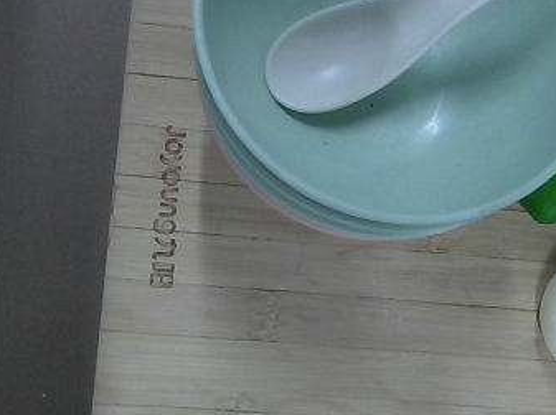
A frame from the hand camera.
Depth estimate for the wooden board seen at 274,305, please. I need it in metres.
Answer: about 0.339 metres
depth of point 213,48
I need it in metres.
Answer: about 0.246 metres
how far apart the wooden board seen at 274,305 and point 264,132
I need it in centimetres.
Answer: about 9.7 centimetres
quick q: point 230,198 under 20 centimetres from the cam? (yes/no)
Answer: no
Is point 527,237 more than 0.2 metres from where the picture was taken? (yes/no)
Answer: yes
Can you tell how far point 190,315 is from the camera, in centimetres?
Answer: about 33.6 centimetres
